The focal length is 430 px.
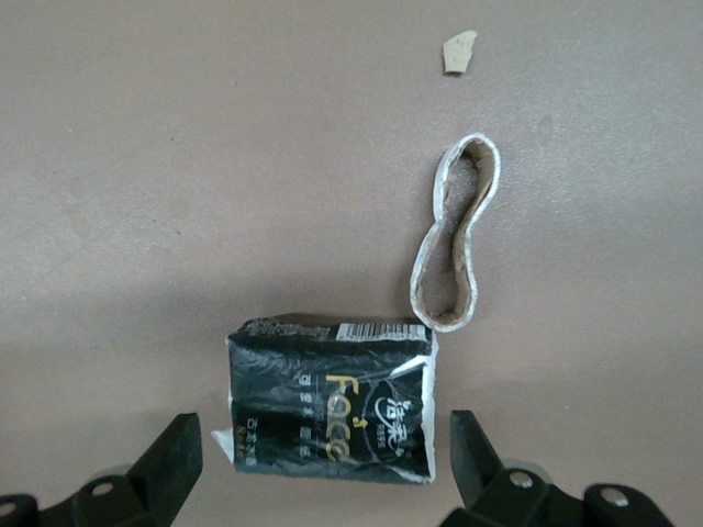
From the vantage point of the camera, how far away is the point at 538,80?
16.3 centimetres

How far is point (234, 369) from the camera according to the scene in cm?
14.5

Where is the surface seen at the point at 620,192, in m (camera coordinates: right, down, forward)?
(0.103, -0.028, 0.163)

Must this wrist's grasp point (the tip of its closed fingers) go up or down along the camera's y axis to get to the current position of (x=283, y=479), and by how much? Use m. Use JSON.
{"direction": "down", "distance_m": 0.031}

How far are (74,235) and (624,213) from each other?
225mm

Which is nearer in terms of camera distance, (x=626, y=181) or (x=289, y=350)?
(x=289, y=350)

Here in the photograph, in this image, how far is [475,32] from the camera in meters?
0.164

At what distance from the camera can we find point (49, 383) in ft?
0.605

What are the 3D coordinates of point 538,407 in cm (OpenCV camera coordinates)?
(7.4, 5.7, 17.0)

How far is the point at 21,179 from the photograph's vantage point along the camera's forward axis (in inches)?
7.10

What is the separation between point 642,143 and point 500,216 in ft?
0.197

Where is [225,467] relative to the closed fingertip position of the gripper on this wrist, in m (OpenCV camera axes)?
(-0.044, 0.027, 0.017)

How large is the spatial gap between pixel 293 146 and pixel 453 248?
0.248ft

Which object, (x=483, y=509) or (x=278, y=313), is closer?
(x=483, y=509)

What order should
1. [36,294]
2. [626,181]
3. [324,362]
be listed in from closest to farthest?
[324,362] → [626,181] → [36,294]

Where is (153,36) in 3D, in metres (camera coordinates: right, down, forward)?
(-0.082, -0.094, 0.173)

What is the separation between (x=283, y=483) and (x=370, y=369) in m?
0.080

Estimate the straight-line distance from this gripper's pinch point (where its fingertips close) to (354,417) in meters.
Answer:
0.028

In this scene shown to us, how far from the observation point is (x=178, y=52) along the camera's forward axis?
0.173 meters

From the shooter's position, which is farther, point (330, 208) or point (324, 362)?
point (330, 208)

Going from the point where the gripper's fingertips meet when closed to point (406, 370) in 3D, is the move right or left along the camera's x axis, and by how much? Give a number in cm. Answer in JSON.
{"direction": "right", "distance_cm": 2.8}

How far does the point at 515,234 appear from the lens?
167 mm

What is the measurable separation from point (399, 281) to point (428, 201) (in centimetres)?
3.4

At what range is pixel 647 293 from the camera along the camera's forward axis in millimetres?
164

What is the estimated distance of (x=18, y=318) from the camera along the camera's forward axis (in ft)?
0.603

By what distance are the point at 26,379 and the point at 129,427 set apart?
51 mm

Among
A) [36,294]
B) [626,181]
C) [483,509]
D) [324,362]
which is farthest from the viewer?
[36,294]
